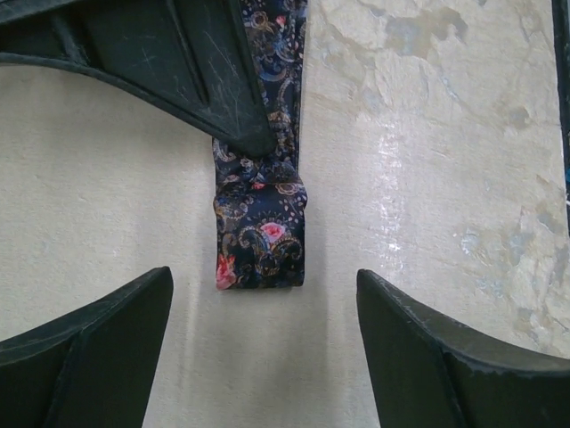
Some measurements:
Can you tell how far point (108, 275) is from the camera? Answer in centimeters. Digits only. 17.6
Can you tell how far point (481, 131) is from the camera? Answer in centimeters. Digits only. 20.4
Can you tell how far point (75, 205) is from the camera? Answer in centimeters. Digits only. 18.2
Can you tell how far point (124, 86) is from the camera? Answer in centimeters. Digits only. 14.5
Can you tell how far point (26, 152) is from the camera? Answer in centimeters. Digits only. 18.6
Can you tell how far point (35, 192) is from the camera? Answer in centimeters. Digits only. 18.2
